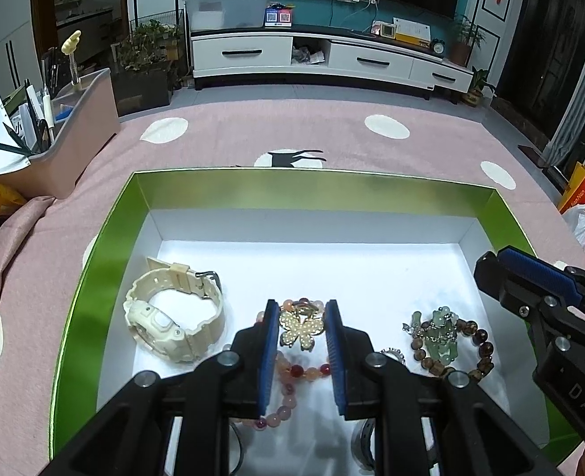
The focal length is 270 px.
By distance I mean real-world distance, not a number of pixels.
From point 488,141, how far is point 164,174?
0.541 meters

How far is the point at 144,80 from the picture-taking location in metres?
1.197

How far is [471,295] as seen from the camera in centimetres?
19.3

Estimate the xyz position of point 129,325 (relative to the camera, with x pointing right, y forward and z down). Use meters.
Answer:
(-0.092, 0.129, 0.049)

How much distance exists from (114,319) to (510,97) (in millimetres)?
3224

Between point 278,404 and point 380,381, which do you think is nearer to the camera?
point 380,381

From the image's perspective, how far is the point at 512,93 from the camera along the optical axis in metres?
1.789

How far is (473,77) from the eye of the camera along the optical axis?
5.506ft

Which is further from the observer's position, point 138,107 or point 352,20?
point 352,20

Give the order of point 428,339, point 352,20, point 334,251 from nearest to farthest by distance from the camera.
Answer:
point 428,339, point 334,251, point 352,20

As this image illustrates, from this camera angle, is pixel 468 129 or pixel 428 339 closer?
pixel 428 339

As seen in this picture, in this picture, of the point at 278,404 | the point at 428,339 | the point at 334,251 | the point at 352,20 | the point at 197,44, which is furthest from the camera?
the point at 352,20

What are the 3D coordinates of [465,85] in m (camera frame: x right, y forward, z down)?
(1.350, 1.591, -1.207)

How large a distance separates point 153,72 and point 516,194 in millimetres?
1657

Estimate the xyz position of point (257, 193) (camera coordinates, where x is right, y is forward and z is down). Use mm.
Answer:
(-23, 176, -29)

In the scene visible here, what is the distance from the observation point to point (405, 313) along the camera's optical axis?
0.183 metres

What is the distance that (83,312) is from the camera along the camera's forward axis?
0.335 feet

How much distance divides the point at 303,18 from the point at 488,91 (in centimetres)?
186.3

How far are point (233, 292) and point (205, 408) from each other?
131mm

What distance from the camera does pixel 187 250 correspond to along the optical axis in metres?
0.205

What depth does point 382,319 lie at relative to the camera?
7.09 inches

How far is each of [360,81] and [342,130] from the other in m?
1.595

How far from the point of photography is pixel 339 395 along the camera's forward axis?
0.072 m
